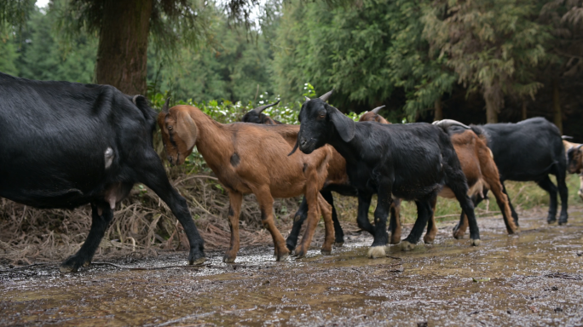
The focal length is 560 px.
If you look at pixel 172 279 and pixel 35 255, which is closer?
pixel 172 279

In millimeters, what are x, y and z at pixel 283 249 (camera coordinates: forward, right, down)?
(5773, -84, 885)

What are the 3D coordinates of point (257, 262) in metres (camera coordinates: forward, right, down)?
(5.63, -0.34, 1.00)

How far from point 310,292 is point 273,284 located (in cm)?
45

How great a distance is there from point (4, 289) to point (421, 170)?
14.8ft

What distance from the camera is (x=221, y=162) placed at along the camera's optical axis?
5746 millimetres

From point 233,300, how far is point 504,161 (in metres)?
7.68

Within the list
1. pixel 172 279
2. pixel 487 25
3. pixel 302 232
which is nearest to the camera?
pixel 172 279

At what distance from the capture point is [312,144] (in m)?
5.75

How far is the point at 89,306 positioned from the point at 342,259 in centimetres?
288

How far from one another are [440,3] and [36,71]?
3233 cm

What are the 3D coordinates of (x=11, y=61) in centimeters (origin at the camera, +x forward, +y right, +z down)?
(3466, -1737, -632)

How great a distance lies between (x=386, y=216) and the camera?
6109 millimetres

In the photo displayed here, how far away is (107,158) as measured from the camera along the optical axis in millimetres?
5285

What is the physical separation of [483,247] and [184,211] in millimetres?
3445

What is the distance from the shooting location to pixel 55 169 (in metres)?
4.91

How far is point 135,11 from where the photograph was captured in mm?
7926

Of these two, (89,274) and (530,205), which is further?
(530,205)

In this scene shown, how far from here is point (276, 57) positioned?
3416cm

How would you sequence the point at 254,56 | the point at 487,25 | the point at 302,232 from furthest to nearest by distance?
the point at 254,56
the point at 487,25
the point at 302,232

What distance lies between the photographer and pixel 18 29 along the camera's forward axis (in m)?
8.49

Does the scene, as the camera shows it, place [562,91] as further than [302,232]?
Yes

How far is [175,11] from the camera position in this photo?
9.21 metres
